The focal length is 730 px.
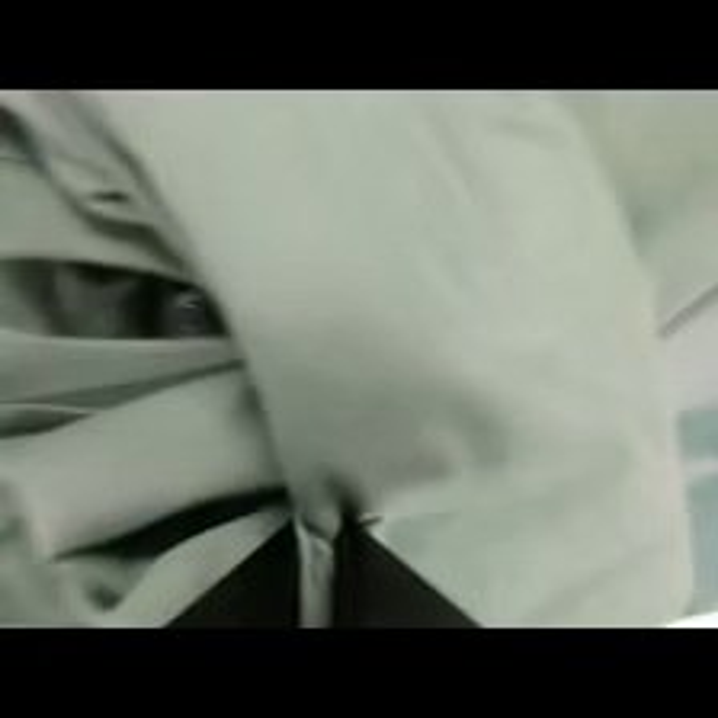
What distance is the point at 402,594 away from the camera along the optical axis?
14.4 centimetres
